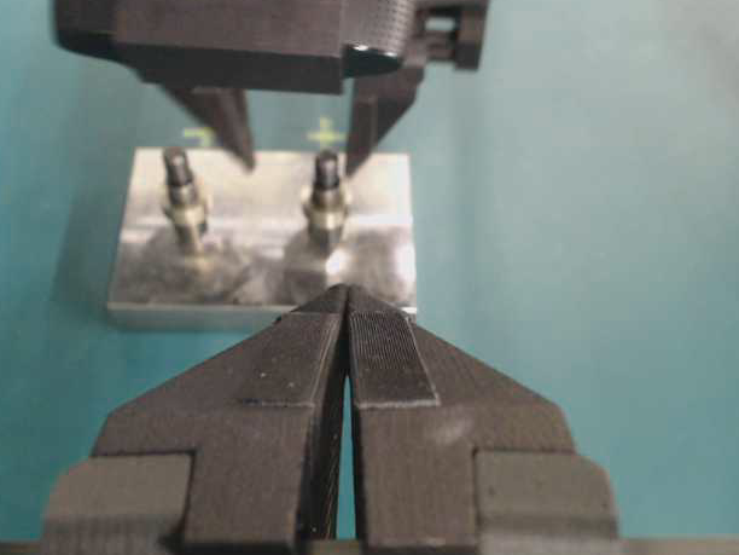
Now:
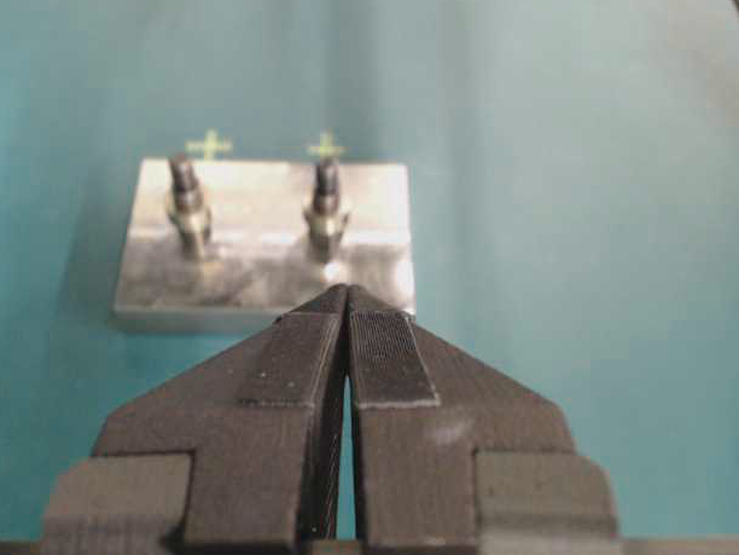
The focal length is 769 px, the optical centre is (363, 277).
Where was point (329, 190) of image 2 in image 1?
[328, 184]
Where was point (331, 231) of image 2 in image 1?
[331, 226]
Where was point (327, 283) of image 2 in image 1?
[328, 280]
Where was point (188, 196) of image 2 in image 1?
[184, 190]
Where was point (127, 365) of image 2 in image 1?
[123, 364]
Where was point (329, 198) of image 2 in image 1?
[328, 193]
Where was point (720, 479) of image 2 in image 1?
[731, 477]
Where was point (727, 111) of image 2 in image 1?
[738, 94]
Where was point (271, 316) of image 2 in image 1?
[270, 315]
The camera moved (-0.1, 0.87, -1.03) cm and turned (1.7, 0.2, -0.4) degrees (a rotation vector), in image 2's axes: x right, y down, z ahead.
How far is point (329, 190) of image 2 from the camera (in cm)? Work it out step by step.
Same point in image 1: (328, 184)
Lens distortion: small
Without the rotation = (328, 184) rotated by (-1.7, -0.2, 0.4) degrees = (326, 207)
Parallax in y = 207 - 190 = 17 px
Pixels from centre = 207 - 277 = -70 px
Depth = (focal length * move down - pixels from centre * move ahead) / parallax = (769 * 0.87 - (-70) * (-1.03)) / 17 = (669.03 - 72.1) / 17 = 596.93 / 17 = 35.1 cm
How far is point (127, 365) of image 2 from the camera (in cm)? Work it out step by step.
Same point in image 1: (123, 364)
Lens distortion: small
Without the rotation = (123, 364) rotated by (-1.7, -0.2, 0.4) degrees = (118, 386)
Parallax in y = 386 - 365 = 21 px
Pixels from centre = 386 - 277 = 109 px
Depth = (focal length * move down - pixels from centre * move ahead) / parallax = (769 * 0.87 - 109 * (-1.03)) / 21 = (669.03 - (-112.27)) / 21 = 781.3 / 21 = 37.2 cm
